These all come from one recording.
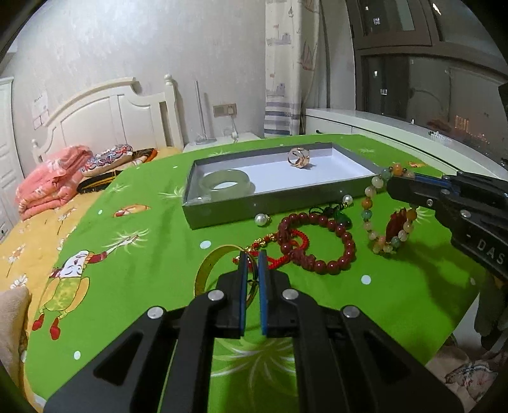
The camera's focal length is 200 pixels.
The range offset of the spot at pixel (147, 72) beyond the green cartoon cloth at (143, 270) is 84 cm.
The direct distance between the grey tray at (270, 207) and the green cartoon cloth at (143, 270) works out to 16 cm.
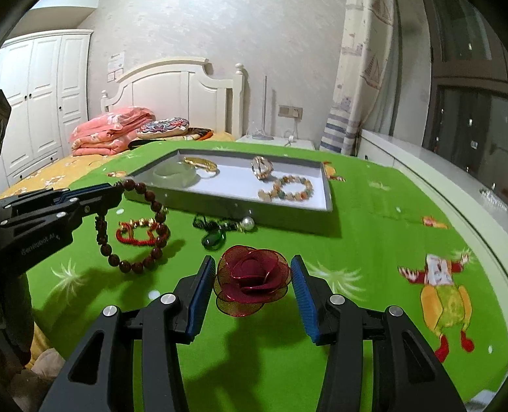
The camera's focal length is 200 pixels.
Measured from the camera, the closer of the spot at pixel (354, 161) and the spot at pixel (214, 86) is the spot at pixel (354, 161).
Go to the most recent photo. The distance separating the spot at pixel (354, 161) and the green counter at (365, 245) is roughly 36 cm.
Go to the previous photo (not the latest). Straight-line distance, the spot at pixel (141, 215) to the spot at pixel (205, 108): 128 cm.
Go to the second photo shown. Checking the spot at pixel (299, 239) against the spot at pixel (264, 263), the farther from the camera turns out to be the spot at pixel (299, 239).
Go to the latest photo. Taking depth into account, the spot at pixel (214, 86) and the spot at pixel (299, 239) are 147 cm apart.
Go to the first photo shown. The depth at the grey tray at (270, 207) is 23 cm.
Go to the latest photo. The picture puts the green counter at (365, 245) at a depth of 20 cm.
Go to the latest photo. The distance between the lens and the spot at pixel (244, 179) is 33 cm.
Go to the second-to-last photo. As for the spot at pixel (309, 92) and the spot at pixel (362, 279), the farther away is the spot at pixel (309, 92).
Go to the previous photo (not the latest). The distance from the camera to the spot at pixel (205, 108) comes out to 128 cm.
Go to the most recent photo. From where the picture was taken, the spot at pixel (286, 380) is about 9 cm away.
